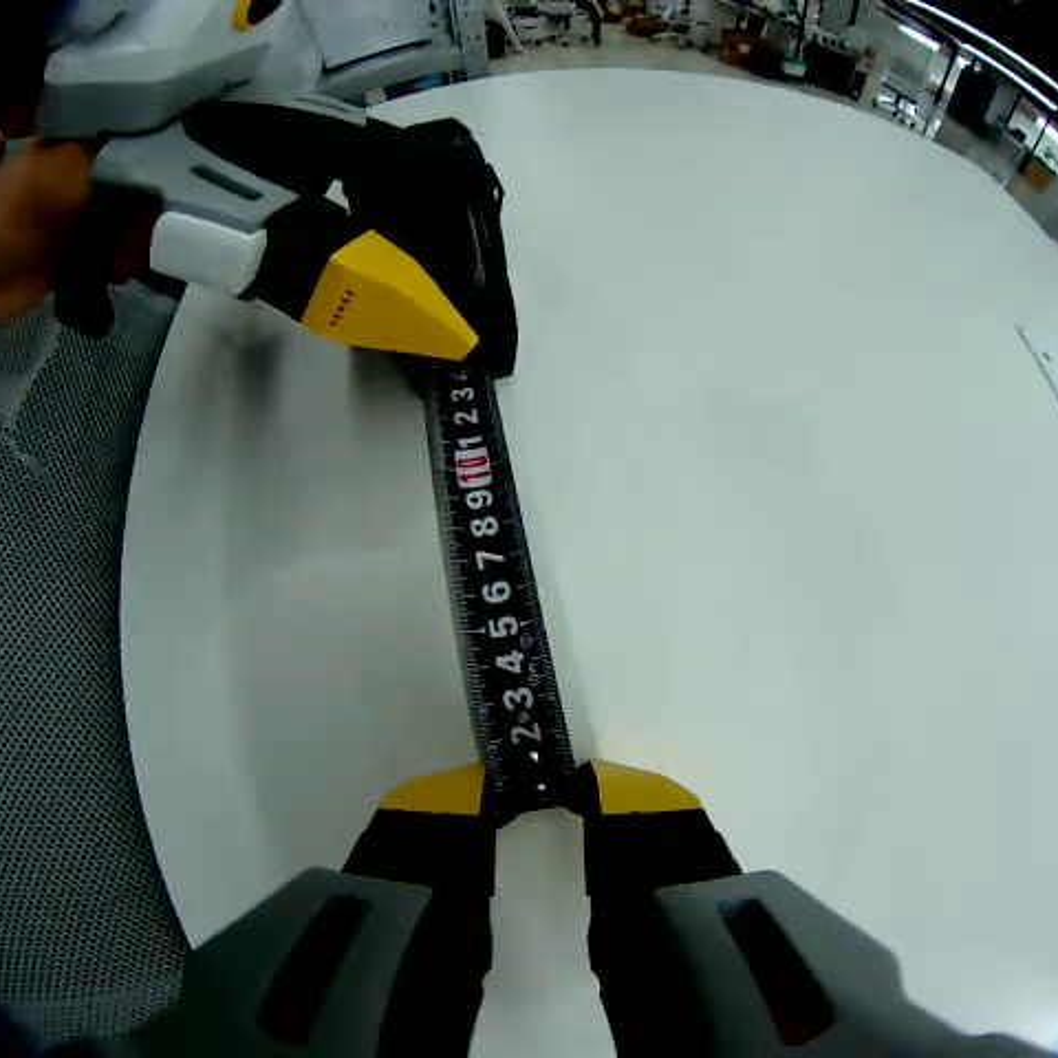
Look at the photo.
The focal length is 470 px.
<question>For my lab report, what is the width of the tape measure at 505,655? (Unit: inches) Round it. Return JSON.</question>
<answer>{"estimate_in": 1}</answer>
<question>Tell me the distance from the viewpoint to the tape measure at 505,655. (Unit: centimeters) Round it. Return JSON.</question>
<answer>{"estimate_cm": 12}</answer>
